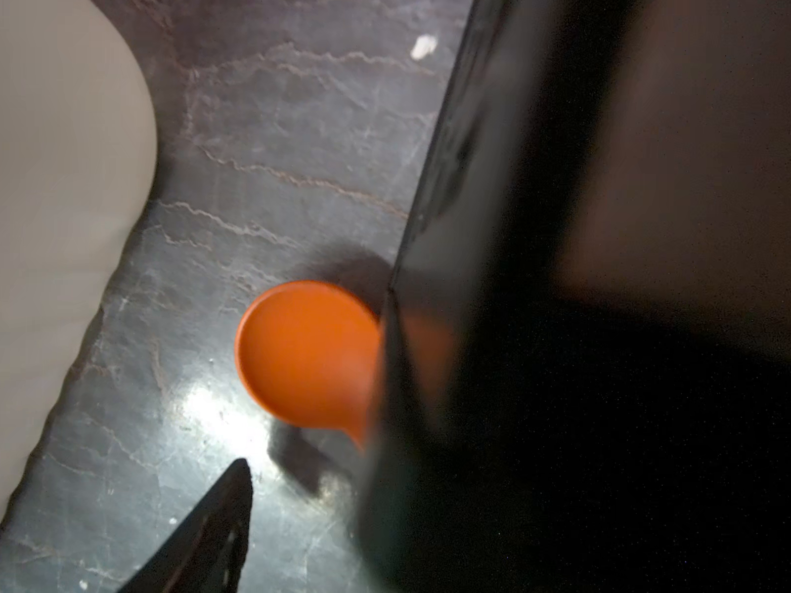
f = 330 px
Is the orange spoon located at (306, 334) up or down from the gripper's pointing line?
Up.
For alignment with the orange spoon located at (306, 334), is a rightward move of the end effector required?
No.
